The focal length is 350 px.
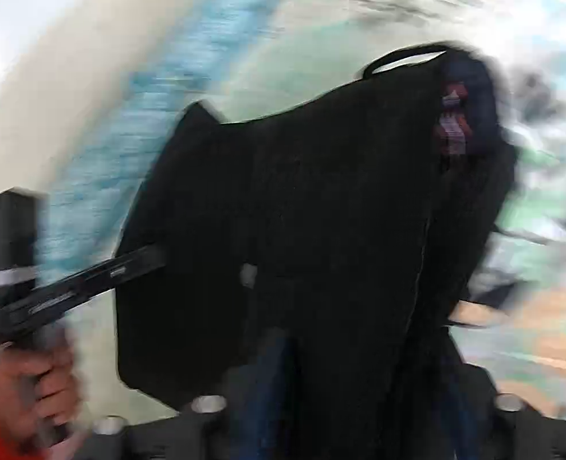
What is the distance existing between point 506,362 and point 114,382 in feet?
1.61

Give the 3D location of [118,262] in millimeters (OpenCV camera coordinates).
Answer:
(-123, 22, 242)

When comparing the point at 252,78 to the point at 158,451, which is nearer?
the point at 158,451

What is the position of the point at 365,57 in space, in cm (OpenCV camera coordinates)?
(10.0, -22.9, 41.7)

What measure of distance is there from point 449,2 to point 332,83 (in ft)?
0.67

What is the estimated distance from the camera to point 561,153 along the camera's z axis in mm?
187

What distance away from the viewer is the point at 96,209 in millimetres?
754

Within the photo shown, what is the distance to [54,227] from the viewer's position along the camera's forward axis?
0.76 metres

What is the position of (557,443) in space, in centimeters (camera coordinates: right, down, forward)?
(5.9, 4.9, 5.0)

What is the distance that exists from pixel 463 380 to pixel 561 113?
241mm

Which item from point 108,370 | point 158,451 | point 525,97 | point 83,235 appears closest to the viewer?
point 158,451

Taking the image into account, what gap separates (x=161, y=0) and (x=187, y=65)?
0.50 metres

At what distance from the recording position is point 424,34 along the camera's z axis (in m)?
0.36

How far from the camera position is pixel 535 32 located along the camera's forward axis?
247mm

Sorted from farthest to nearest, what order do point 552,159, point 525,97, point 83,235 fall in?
point 83,235 > point 525,97 > point 552,159

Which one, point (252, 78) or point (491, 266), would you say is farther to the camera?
point (252, 78)

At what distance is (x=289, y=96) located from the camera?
0.49m

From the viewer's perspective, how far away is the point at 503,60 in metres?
0.26

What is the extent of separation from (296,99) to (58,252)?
25.83 inches

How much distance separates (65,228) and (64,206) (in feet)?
0.22

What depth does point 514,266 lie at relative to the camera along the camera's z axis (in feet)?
0.60

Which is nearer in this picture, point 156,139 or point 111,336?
point 111,336

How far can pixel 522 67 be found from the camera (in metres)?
0.24
